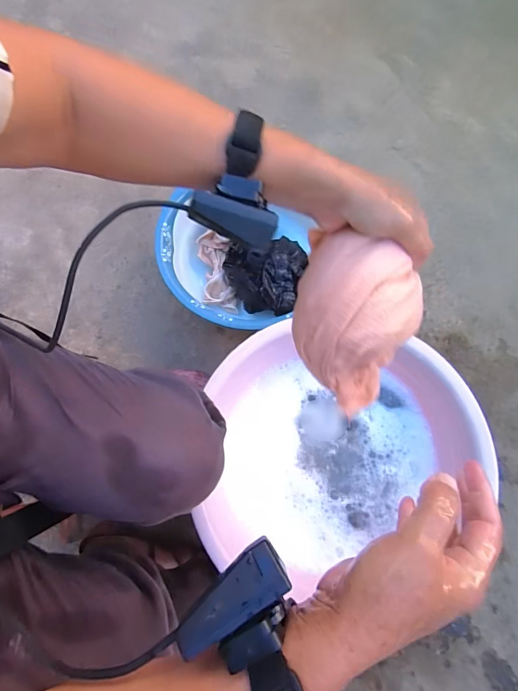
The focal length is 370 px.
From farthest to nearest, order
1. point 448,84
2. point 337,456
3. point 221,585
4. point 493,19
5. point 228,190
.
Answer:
point 493,19, point 448,84, point 337,456, point 228,190, point 221,585

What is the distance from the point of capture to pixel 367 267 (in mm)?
317

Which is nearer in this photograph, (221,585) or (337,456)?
(221,585)

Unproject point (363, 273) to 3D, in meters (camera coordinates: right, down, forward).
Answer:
(0.090, -0.063, 0.316)

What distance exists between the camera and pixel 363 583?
0.696ft

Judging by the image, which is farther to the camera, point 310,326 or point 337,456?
point 337,456

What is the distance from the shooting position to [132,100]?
25.6cm

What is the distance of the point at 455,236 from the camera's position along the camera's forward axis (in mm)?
862

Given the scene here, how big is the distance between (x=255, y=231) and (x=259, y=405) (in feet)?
1.428

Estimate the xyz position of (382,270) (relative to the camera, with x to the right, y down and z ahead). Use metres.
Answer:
(0.106, -0.064, 0.313)

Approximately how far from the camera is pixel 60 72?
0.241 m

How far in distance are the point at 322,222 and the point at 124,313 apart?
0.619 metres

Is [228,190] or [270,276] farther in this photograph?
[270,276]

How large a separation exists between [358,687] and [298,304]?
0.705 meters

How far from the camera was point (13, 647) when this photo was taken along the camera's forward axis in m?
0.270

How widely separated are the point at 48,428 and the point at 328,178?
31.0cm

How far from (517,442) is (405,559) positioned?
27.07 inches

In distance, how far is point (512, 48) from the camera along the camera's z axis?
103.9cm

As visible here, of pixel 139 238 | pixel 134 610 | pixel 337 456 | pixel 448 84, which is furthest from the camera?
pixel 448 84

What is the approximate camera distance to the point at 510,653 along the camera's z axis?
632mm

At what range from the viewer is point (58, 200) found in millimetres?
937

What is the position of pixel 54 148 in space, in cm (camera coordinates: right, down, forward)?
(-14.5, -14.0, 26.0)

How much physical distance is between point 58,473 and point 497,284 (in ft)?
3.001
